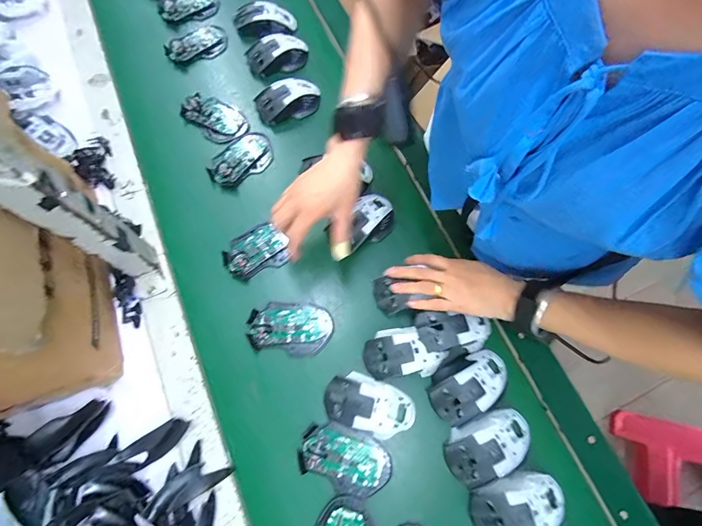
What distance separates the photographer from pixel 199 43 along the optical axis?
654 mm

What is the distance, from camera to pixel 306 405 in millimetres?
465

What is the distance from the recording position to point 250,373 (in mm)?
472

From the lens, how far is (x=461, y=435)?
44.1 centimetres

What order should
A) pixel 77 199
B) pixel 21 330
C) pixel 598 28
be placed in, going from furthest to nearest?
pixel 77 199
pixel 21 330
pixel 598 28

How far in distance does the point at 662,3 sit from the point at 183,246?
0.620m

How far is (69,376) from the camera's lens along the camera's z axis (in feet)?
1.309

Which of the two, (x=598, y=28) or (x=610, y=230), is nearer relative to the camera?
(x=598, y=28)

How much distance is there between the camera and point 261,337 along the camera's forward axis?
479 mm

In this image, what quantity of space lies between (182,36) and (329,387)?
0.678 meters

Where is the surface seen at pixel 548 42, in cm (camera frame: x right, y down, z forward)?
(11.7, -13.2, 20.9)

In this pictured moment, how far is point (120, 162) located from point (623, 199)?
0.652m

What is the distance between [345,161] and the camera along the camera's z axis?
40.3 centimetres

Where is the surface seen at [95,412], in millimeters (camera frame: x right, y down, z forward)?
(-326, 190, 449)

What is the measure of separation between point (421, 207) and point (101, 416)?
1.812 feet

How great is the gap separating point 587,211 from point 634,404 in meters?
1.277

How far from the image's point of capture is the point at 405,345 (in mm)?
464

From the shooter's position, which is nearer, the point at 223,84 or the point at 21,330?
the point at 21,330

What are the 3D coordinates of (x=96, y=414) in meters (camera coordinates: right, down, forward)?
(-0.324, 0.193, 0.448)

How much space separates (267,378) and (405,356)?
7.34 inches

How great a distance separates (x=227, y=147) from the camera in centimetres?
58.7

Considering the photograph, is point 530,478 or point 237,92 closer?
point 530,478

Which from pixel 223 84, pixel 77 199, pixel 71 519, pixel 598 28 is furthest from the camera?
pixel 223 84
